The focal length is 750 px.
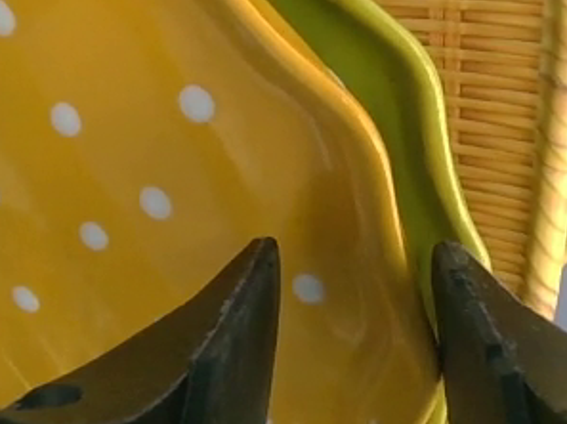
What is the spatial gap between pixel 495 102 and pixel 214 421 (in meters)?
0.133

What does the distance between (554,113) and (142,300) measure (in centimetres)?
10.9

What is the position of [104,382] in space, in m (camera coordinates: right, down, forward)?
(-0.018, 0.017, 0.079)

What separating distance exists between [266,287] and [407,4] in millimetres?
102

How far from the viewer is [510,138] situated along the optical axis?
0.190m

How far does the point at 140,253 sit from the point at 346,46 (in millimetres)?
65

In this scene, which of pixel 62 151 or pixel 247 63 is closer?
pixel 247 63

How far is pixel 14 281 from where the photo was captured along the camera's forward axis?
0.194 m

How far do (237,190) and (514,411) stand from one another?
86 millimetres

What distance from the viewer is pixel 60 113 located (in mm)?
163

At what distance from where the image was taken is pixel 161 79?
5.80 inches

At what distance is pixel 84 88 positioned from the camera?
15.7cm

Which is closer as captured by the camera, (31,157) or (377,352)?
(377,352)

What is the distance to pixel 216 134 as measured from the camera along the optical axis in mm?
147

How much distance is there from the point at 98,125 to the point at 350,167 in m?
0.059

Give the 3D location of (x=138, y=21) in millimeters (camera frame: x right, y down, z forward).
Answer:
(-27, -36, 144)

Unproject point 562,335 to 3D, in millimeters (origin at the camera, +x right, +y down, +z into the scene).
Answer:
(35, 15, 91)

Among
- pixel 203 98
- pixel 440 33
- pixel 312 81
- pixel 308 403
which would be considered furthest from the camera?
pixel 440 33

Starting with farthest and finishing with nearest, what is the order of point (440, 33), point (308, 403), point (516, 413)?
point (440, 33)
point (308, 403)
point (516, 413)

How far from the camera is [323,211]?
0.467 feet

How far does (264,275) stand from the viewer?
12.2 cm

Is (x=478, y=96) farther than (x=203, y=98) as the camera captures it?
Yes

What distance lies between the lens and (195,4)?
13.5 cm
